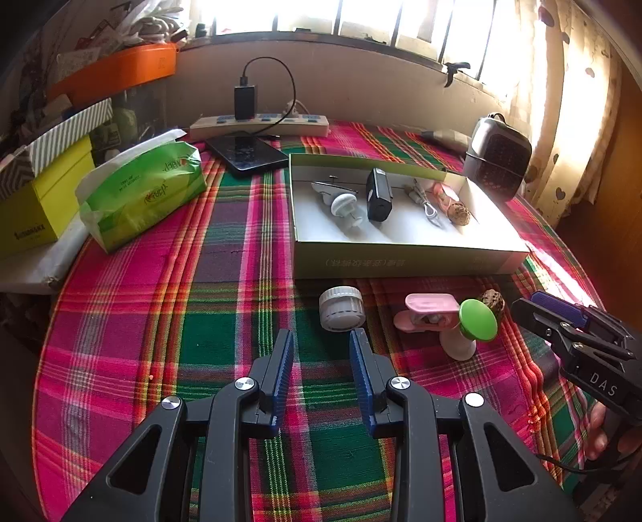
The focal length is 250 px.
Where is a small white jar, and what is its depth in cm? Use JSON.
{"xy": [342, 308], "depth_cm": 14.1}
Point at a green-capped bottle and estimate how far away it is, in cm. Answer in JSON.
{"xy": [473, 325], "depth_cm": 13.4}
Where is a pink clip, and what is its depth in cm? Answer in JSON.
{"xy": [429, 311], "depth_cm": 14.4}
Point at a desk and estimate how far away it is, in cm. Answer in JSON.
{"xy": [225, 306], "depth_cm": 15.9}
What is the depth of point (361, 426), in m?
0.12
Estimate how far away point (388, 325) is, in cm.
16.4
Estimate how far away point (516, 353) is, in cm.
15.3
